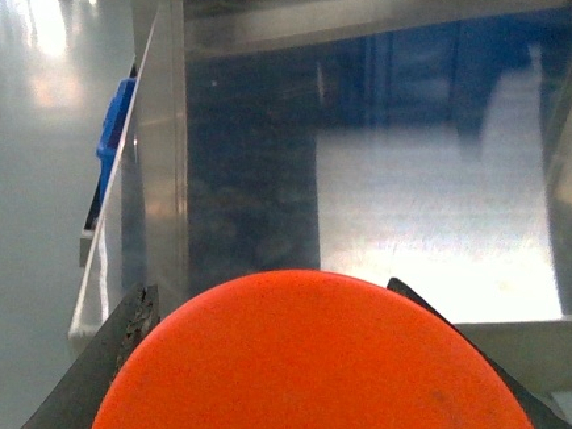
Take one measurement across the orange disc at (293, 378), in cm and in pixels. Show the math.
Real size ≈ 4.7 cm
Endpoints: (115, 378), (500, 378)
Apparent size = 500 − 115 = 385 px
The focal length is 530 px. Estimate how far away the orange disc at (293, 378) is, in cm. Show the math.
Distance = focal length × real size ÷ apparent size = 530 × 4.7 ÷ 385 = 6.5 cm
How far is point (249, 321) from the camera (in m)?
0.064
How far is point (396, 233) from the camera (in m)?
0.260
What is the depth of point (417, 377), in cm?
6.2
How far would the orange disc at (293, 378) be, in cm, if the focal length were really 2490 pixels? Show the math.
Distance = focal length × real size ÷ apparent size = 2490 × 4.7 ÷ 385 = 30.4 cm
